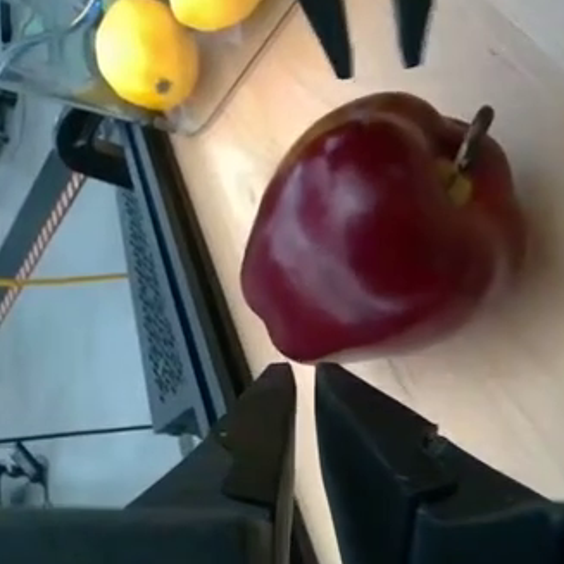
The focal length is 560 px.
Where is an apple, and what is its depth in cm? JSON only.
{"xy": [387, 242], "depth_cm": 12.8}
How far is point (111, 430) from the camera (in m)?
1.978
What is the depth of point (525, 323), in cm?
15.8
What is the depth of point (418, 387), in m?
0.180
